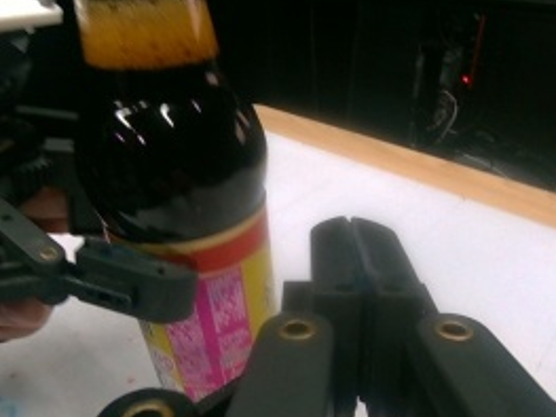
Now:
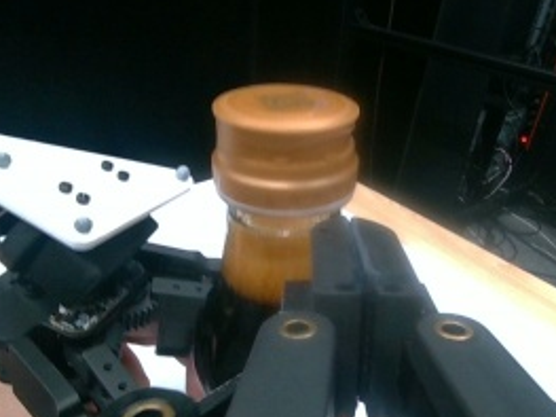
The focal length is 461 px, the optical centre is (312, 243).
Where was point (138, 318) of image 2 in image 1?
[32, 174]
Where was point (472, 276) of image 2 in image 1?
[418, 177]
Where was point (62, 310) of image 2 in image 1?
out of view
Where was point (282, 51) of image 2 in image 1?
hidden
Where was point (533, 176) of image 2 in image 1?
[480, 114]
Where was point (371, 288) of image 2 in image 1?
on the gripper
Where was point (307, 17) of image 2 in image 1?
out of view
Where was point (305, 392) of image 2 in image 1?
on the gripper
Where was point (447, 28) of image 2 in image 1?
out of view
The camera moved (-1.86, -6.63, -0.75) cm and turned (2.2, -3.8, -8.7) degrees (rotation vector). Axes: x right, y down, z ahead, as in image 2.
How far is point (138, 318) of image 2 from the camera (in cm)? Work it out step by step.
In image 1: (32, 174)
Lens distortion: small
With the camera's turn undone = (32, 174) rotated by (-2.2, 3.8, 8.7) degrees = (85, 157)
Parallax in y = 157 - 318 = -161 px
Pixels from centre = 157 - 243 = -86 px
Depth = (focal length * move down - pixels from centre * move ahead) / parallax = (461 * (-6.63) - (-86) * (-0.75)) / (-161) = (-3056.43 - 64.5) / (-161) = -3120.93 / (-161) = 19.4 cm
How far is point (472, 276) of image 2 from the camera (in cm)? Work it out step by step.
In image 1: (418, 177)
Lens distortion: small
With the camera's turn undone = (418, 177) rotated by (-2.2, 3.8, 8.7) degrees = (458, 213)
Parallax in y = 213 - 276 = -63 px
Pixels from centre = 213 - 243 = -30 px
Depth = (focal length * move down - pixels from centre * move ahead) / parallax = (461 * (-6.63) - (-30) * (-0.75)) / (-63) = (-3056.43 - 22.5) / (-63) = -3078.93 / (-63) = 48.9 cm
